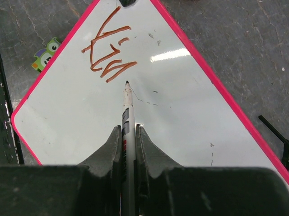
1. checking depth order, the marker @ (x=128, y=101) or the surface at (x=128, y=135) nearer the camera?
The surface at (x=128, y=135)
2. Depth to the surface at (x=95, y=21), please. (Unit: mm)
201 mm
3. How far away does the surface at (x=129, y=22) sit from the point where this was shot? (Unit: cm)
19 cm
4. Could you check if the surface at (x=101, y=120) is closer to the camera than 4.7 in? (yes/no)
No
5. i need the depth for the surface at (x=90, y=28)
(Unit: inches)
8 in
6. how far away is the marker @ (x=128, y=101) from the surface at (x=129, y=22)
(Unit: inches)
3 in
